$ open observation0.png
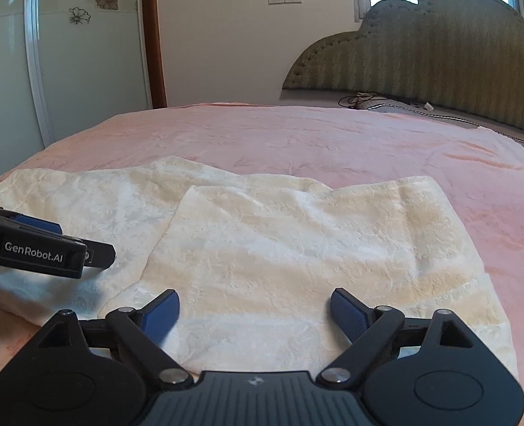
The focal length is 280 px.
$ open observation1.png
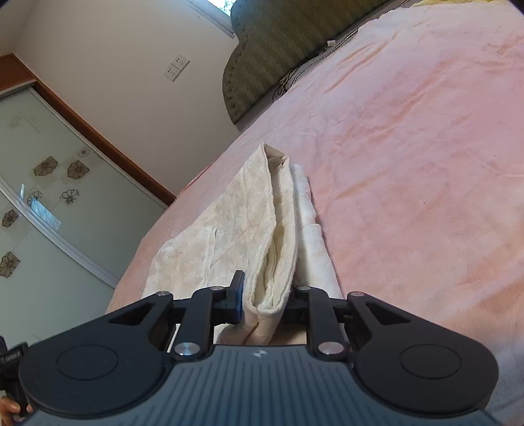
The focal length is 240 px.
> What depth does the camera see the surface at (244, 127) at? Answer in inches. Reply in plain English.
Roughly 58.1 in.
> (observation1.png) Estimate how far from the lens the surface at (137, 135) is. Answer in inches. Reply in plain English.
Close to 59.7 in.
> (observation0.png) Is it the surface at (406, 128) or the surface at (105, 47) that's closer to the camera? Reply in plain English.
The surface at (406, 128) is nearer.
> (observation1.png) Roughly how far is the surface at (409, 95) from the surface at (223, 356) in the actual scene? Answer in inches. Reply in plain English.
Looks like 10.4 in.
